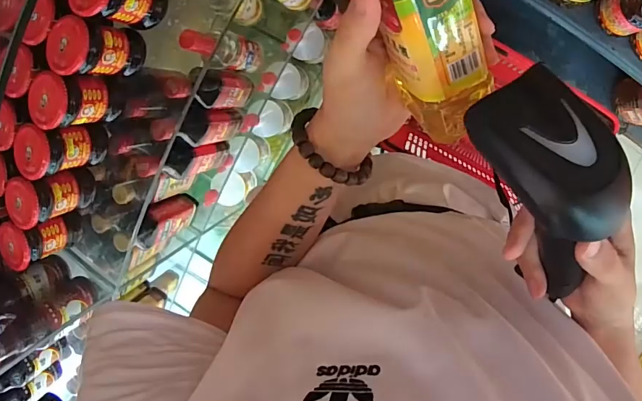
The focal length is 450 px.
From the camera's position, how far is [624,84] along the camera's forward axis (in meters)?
1.082

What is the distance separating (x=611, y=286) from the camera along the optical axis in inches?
9.15

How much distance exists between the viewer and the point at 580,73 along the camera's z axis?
1.259 metres

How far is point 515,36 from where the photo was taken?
1.326 m

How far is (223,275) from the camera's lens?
42.6cm

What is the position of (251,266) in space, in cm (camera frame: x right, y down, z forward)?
(-6.4, 6.1, 40.7)

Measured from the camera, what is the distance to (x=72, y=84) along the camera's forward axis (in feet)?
1.455

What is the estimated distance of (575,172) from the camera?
0.640 ft

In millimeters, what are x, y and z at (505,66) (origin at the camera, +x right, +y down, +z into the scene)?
(406, -296, 892)

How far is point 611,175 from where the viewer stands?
0.190m

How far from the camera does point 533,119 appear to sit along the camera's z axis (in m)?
0.201
